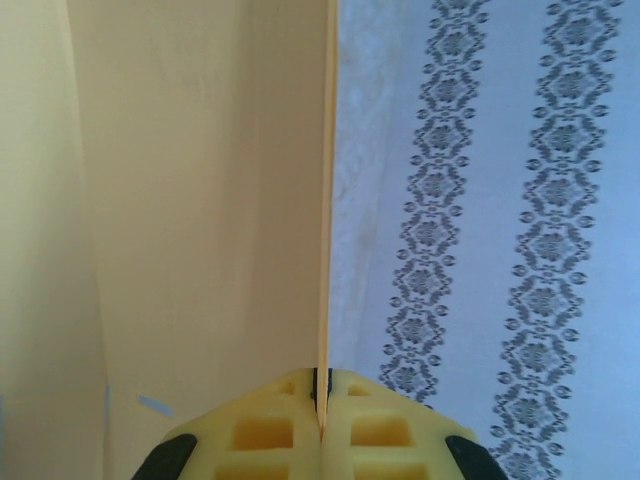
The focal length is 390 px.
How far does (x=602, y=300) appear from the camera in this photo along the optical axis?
0.397 metres

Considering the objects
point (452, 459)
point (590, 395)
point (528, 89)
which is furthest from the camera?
point (528, 89)

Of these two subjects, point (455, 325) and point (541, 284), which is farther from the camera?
point (455, 325)

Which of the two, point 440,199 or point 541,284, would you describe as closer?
point 541,284

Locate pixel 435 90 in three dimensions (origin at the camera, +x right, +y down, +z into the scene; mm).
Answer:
(144, -192, 490)

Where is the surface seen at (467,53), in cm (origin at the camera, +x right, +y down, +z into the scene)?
(18.0, -23.3, 47.7)

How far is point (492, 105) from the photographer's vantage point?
1.507 ft

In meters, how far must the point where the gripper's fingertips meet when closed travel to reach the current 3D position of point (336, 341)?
0.358

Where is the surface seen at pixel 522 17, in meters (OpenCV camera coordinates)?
(0.236, -0.264, 0.453)

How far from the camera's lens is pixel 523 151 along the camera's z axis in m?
0.441

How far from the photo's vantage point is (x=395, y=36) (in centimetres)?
49.2

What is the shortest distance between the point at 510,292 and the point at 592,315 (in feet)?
0.260

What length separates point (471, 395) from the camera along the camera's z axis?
44.3 cm

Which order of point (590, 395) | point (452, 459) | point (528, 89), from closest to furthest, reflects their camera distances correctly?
point (452, 459), point (590, 395), point (528, 89)

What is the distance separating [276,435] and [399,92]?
50.9 cm

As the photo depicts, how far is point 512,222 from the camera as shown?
1.443ft

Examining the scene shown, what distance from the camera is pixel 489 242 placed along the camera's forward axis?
17.65 inches

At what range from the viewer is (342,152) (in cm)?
39.8

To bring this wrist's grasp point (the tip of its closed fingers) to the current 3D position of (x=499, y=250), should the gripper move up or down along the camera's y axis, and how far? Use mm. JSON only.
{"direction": "up", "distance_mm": 28}

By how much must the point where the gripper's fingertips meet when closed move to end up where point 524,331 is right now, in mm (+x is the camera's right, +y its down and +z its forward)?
(222, 60, 332)

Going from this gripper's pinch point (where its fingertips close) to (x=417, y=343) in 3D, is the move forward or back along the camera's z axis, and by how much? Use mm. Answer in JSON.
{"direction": "forward", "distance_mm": 380}

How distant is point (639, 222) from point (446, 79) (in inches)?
10.36

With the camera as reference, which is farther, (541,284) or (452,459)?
(541,284)

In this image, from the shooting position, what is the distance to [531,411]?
41.6 cm

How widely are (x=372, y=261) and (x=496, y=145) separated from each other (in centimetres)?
20.1

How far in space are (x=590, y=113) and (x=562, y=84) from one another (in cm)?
4.4

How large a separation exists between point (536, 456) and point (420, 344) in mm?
162
